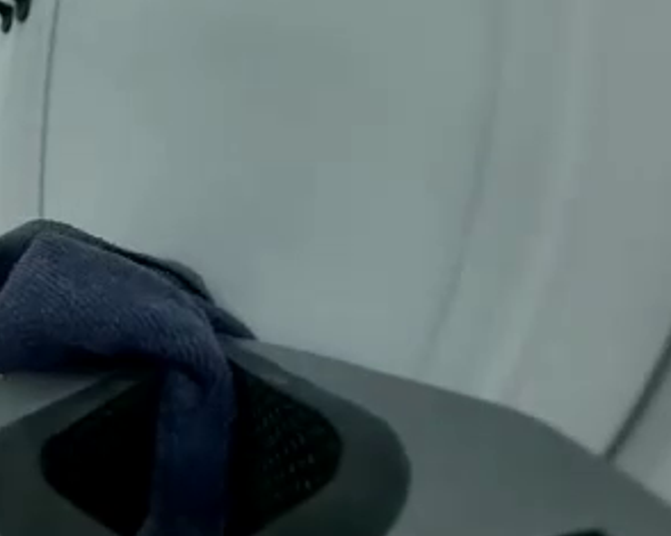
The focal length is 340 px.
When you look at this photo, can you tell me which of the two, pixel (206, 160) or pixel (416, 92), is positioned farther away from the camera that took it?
Pixel (206, 160).
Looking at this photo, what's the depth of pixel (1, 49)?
0.122 m.
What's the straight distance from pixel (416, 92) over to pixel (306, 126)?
0.028 m.
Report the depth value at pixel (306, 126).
0.085 m.
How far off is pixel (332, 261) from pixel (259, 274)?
0.023 m.
